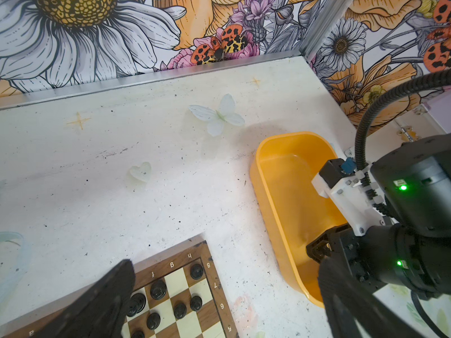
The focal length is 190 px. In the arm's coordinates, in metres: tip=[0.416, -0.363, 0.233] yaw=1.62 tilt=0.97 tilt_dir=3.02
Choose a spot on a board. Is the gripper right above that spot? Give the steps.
Board: at (209, 322)
Spot straight below the gripper: (192, 270)
Gap right in the picture ≈ 0.026 m
Gap up in the picture ≈ -0.056 m
Picture right, in the arm's axes = (cos(yaw), sin(yaw)) = (cos(1.62), sin(1.62)) = (-0.049, 0.999)
Picture up, in the arm's axes = (-sin(yaw), cos(yaw)) = (-0.999, -0.049)
Move = gap right × picture right + gap up × picture up = 0.026 × (-0.049, 0.999) + (-0.056) × (-0.999, -0.049) = (0.055, 0.029) m
Goal = tip + move = (0.416, -0.363) + (0.055, 0.029) = (0.471, -0.334) m
Distance to move = √(0.055² + 0.029²) = 0.062 m
Lined up (within 0.02 m)? 0.062 ≥ 0.02, so no
